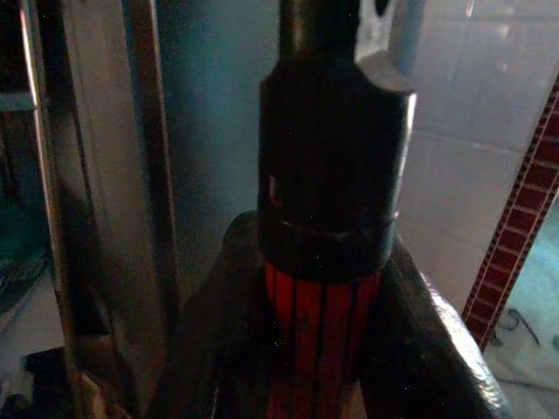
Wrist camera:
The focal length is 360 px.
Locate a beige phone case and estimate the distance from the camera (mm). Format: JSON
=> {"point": null, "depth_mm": null}
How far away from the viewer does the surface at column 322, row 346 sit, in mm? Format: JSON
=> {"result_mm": 63}
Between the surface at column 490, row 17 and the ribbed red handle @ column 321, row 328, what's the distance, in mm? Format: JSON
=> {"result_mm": 793}
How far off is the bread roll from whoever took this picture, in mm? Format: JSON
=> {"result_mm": null}
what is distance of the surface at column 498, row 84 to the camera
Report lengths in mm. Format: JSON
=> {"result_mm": 670}
